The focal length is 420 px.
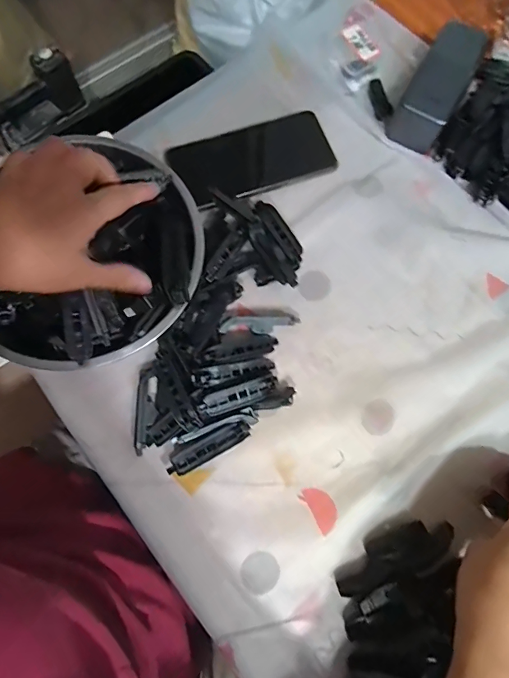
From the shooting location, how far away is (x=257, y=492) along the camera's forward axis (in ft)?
1.185

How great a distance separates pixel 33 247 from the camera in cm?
26.8

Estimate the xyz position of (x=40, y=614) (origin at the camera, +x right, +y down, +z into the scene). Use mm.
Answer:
(-114, 146, 221)

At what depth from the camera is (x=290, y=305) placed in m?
0.409

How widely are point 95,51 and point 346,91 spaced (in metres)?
1.106

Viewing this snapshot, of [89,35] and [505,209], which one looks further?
[89,35]

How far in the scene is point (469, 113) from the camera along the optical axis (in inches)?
17.09

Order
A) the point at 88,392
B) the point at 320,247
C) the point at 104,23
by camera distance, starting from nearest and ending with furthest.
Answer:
the point at 88,392
the point at 320,247
the point at 104,23

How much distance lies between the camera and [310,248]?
420mm

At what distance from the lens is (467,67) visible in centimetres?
42.7

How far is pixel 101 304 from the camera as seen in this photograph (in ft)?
1.084

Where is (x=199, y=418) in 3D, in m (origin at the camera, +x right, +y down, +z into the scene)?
(-0.046, 0.066, 0.349)

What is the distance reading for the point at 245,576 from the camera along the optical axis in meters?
0.343

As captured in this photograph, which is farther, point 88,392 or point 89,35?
point 89,35

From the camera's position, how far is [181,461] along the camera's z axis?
1.154ft

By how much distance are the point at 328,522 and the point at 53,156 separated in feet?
1.166

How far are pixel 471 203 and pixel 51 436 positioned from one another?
0.510 meters

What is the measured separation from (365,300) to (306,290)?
0.196 feet

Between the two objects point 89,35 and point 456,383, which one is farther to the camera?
point 89,35

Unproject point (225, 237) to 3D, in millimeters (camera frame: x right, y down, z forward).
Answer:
(-28, -97, 400)

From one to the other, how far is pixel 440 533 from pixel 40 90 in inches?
44.70

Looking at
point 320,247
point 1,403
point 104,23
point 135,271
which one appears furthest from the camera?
point 104,23

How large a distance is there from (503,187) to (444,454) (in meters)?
0.281
